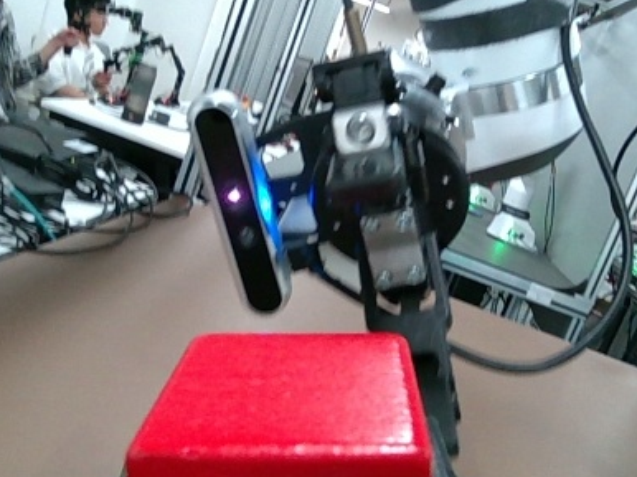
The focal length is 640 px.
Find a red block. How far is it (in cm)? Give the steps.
Pixel: (279, 454)
Edges: (127, 464), (431, 464)
Span in the image = 431 - 127 = 304 px
Real span: about 5.0 cm
Depth = focal length * real span / span in the image = 640 * 5.0 / 304 = 10.5 cm
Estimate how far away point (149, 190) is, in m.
1.516
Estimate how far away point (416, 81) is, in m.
0.375
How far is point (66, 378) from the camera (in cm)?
63.6
